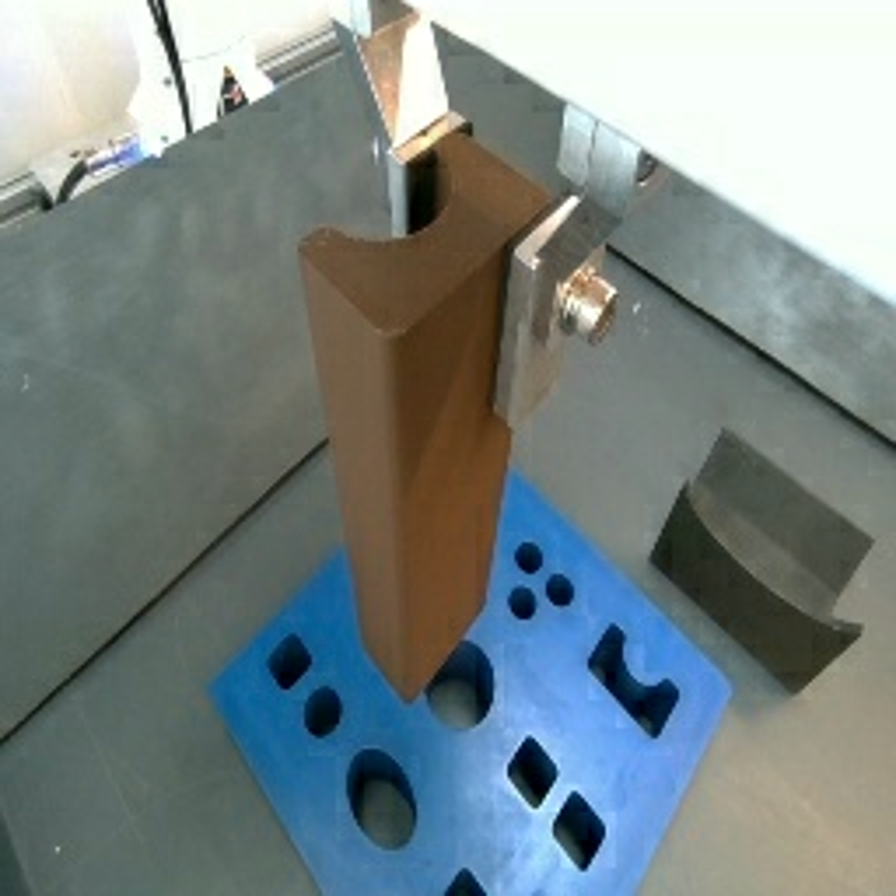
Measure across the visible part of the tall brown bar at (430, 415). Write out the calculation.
Actual size: about 5.5 cm
Endpoints: (322, 399), (509, 427)
Size in pixels = sqrt((509 - 322)^2 + (427 - 399)^2) = 189 px
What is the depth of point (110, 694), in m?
0.37
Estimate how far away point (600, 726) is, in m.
0.32
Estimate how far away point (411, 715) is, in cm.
32.2
